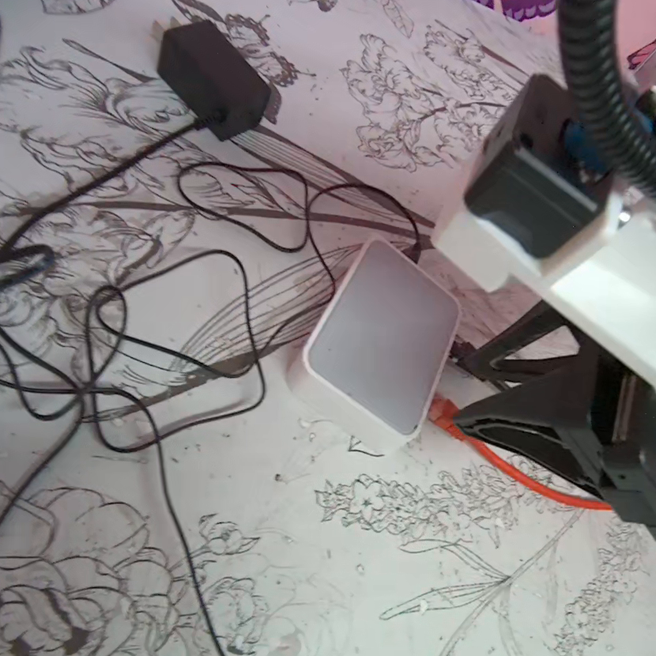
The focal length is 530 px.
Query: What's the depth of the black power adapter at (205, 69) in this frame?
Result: 0.280 m
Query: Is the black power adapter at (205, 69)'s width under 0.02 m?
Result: no
